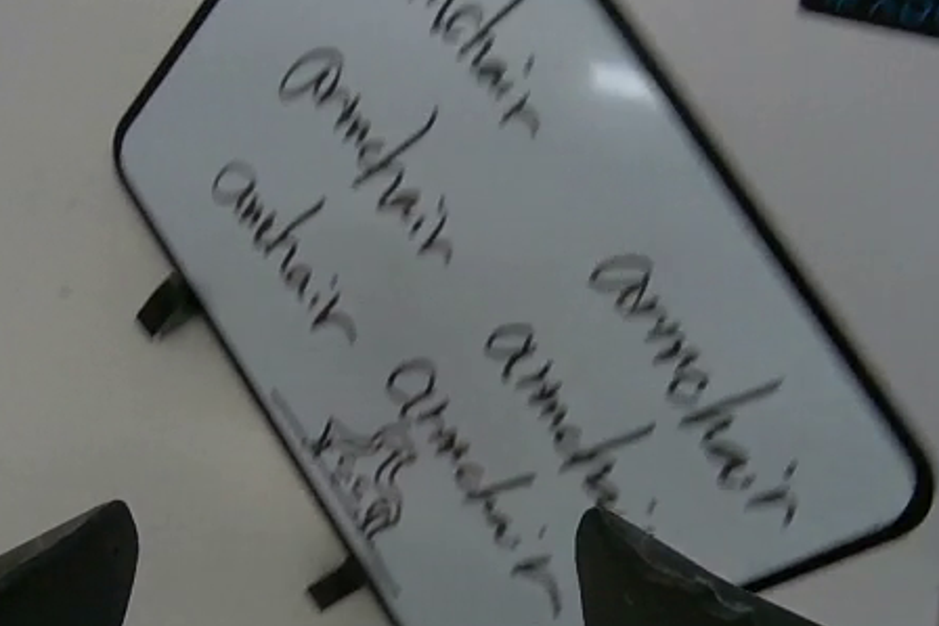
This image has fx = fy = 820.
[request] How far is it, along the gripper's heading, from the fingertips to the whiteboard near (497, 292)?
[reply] It's 0.142 m.
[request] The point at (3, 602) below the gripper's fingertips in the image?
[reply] Yes.
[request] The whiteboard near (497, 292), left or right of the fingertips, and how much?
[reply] For the whiteboard near (497, 292): 0.044 m right.
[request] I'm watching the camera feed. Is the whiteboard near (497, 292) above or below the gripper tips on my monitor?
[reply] In the picture, the whiteboard near (497, 292) is above the gripper tips.
